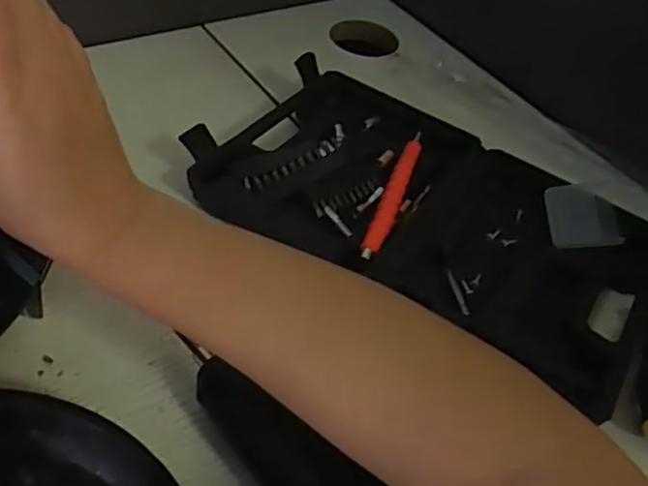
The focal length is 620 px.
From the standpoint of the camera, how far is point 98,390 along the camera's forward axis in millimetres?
375

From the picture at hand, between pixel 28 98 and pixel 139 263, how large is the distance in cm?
7.8

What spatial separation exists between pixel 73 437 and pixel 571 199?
0.405 meters

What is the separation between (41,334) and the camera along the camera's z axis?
39.1 cm

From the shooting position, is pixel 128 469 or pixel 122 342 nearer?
pixel 128 469

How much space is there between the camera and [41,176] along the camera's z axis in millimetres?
251

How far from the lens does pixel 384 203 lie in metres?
0.486

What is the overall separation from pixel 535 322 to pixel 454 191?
0.135 metres

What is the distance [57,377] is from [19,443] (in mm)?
52

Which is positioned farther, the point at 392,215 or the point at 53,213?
the point at 392,215

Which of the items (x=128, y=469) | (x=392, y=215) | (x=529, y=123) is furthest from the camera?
(x=529, y=123)

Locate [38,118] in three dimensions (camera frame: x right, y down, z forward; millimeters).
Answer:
(-113, -49, 244)

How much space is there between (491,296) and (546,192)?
0.408ft

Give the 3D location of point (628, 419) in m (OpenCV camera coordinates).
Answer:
(0.195, 0.114, 0.397)

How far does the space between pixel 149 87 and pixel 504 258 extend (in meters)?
0.363

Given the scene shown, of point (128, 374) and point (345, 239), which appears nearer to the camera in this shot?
point (128, 374)

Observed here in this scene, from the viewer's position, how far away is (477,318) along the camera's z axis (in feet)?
1.442

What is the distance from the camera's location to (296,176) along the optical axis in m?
0.492

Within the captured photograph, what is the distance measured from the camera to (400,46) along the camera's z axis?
27.79 inches

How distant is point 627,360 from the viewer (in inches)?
16.51

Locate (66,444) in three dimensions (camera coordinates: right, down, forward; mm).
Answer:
(-138, 108, 330)

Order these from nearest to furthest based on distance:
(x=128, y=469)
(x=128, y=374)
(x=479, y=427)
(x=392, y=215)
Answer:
(x=479, y=427) → (x=128, y=469) → (x=128, y=374) → (x=392, y=215)

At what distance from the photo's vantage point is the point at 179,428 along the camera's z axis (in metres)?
0.366
